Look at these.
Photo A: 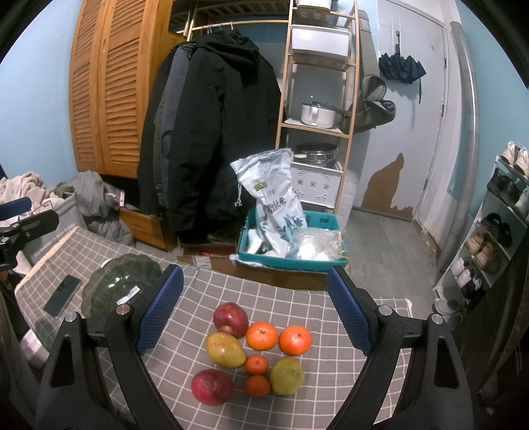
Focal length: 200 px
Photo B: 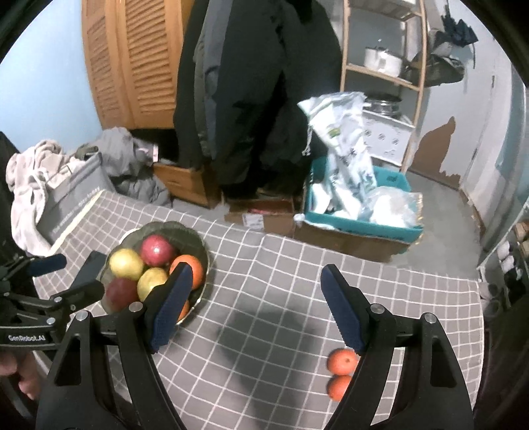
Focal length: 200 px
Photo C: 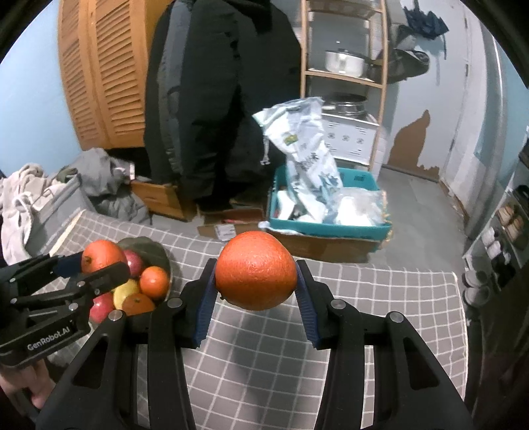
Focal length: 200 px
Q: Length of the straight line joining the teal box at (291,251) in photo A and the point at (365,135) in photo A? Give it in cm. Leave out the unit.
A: 78.1
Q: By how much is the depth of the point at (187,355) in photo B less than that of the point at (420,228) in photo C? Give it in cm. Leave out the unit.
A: 68.0
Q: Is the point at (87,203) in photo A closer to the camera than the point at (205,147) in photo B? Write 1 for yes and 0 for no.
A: 0
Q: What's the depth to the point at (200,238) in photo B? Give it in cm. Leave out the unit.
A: 36.9
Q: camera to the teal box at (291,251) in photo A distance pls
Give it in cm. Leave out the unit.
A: 65.4
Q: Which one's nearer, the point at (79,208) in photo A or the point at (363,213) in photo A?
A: point at (79,208) in photo A
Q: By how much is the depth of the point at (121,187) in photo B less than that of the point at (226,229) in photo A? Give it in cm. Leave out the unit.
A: 28.1
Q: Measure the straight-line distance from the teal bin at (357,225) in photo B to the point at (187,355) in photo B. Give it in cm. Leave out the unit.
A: 46.8
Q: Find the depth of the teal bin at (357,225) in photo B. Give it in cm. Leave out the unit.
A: 47.2
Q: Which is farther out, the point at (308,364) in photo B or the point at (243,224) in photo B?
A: point at (243,224) in photo B
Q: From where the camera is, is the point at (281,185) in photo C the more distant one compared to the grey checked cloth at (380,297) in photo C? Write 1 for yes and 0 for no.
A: 1
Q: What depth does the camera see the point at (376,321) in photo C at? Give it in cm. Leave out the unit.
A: 6.3
